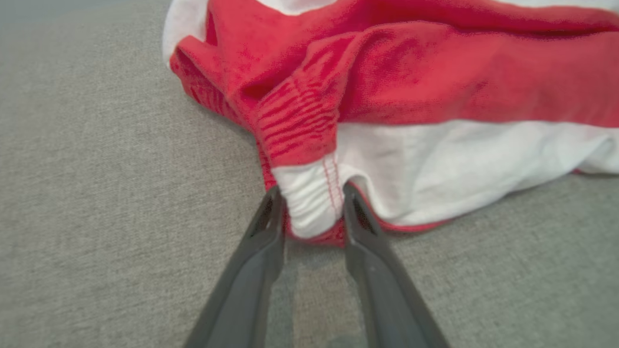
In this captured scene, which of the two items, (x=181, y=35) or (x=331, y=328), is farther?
(x=181, y=35)

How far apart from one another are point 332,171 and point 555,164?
92 mm

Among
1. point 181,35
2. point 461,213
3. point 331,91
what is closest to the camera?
point 331,91

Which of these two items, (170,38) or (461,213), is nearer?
(461,213)

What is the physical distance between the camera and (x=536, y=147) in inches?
4.18

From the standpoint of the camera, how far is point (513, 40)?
10.9 centimetres

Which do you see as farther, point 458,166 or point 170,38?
point 170,38

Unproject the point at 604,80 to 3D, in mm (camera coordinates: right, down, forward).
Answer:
(130, -41, 116)

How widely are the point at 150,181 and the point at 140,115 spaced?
0.156ft

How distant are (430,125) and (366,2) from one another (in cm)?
4.7

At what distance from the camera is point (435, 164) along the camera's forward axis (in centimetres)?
10.0

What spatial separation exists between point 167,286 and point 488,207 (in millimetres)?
132

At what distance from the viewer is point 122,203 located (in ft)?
0.422

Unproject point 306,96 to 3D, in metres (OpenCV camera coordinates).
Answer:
(-0.001, -0.024, 0.088)

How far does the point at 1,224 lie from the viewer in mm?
127

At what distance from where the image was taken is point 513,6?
0.363 ft

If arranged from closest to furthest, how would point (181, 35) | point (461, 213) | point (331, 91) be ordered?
point (331, 91) < point (461, 213) < point (181, 35)

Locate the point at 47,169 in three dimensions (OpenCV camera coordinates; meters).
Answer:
(-0.128, -0.002, 0.142)

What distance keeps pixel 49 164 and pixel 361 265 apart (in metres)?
0.161

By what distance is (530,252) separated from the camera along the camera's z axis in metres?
0.109

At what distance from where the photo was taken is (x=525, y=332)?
3.76 inches

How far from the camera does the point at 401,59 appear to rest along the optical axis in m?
0.096

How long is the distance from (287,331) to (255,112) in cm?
7.4
